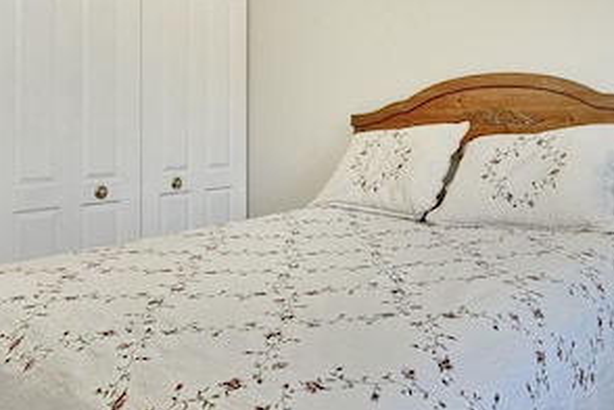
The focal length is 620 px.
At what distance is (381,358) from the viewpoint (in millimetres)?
1112

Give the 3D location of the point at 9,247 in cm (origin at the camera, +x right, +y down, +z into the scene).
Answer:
(-130, 17, 294)

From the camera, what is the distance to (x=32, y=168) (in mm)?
2969

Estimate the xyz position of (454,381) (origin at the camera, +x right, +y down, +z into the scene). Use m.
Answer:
(0.25, 0.29, 1.07)

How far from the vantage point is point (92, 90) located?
10.3 ft

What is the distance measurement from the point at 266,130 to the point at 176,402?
115 inches

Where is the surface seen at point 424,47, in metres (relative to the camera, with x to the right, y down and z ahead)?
(0.61, -0.81, 3.10)

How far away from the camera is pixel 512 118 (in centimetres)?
273

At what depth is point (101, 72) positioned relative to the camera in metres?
3.15

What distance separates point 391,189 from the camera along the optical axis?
2653mm

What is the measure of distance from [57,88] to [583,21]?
7.98 feet

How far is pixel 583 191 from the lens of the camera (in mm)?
2169

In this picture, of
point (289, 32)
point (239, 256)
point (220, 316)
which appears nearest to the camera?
point (220, 316)

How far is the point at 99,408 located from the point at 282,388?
1.07 ft

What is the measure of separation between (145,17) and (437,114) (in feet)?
5.35

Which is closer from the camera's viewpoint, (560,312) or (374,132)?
(560,312)

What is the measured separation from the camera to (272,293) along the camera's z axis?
1535 mm

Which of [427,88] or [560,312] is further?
[427,88]

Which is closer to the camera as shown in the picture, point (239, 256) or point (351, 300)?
point (351, 300)

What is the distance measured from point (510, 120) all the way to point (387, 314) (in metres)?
1.70

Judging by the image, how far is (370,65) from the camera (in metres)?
3.34

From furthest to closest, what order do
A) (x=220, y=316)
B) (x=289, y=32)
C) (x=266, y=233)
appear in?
(x=289, y=32) → (x=266, y=233) → (x=220, y=316)

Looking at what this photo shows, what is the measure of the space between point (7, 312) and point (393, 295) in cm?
85
